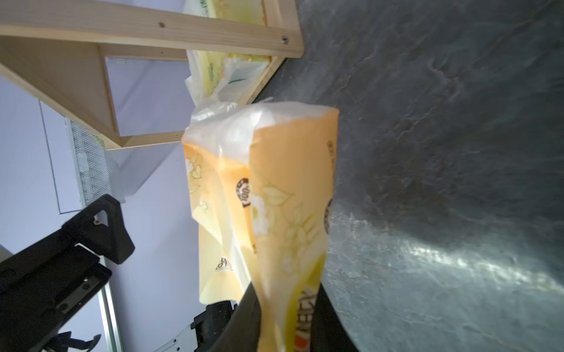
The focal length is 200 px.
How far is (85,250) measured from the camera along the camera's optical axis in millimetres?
193

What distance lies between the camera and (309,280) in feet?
0.205

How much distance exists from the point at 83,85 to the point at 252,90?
215 millimetres

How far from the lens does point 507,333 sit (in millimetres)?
94

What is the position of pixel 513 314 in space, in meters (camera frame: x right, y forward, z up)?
(0.106, 0.091, -0.062)

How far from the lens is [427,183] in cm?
11.3

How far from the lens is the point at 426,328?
12.8 cm

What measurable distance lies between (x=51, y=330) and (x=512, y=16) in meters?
0.346

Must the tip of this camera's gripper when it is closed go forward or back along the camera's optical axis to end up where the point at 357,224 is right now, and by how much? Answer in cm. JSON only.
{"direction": "forward", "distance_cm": 7.0}

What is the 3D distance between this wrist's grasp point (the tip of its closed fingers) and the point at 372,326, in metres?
0.131

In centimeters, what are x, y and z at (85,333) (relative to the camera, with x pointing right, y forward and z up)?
(-54.8, 54.9, -42.0)

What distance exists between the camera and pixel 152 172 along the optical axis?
26.56 inches

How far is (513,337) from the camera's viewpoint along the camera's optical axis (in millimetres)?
92

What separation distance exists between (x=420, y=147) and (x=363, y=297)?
13.1 cm

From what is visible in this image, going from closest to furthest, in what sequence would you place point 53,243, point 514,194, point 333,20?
point 514,194 → point 333,20 → point 53,243

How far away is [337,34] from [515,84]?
0.108 metres

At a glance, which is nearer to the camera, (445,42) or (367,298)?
(445,42)

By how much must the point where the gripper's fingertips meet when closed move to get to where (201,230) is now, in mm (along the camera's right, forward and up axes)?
(-57, 41, 13)

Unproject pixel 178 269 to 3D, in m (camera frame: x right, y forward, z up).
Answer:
(-0.361, 0.678, -0.316)

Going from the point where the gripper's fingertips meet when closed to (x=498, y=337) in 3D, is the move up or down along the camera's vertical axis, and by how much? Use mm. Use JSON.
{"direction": "down", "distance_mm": 26}

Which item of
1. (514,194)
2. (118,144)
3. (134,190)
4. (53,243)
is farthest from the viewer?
(134,190)

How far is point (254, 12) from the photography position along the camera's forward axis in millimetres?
178

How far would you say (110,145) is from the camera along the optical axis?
0.337 m

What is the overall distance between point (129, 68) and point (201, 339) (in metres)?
0.787

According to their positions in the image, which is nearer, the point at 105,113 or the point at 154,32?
the point at 154,32

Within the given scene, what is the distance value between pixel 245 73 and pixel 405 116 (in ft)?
0.485
